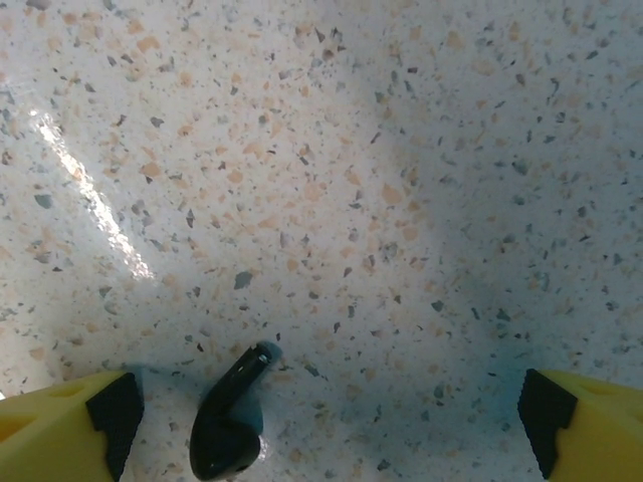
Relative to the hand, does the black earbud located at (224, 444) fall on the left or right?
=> Left.
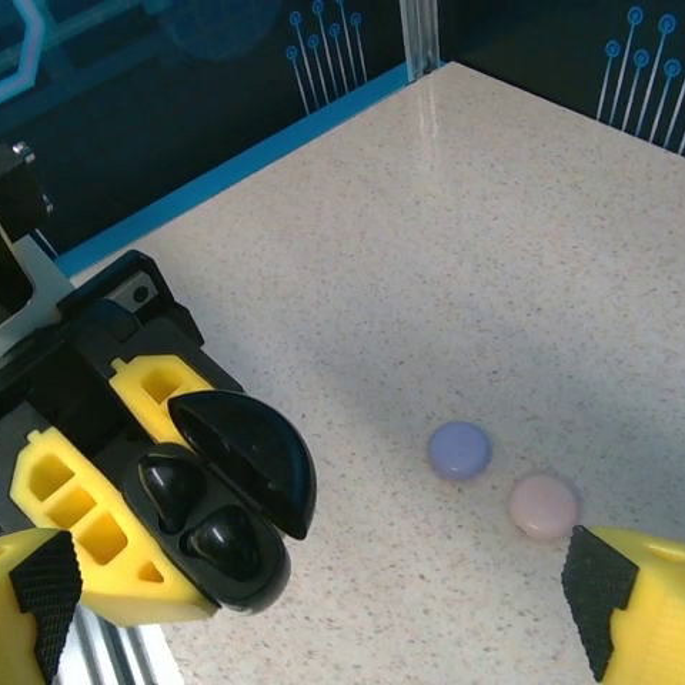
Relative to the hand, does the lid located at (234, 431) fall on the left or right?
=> Left.
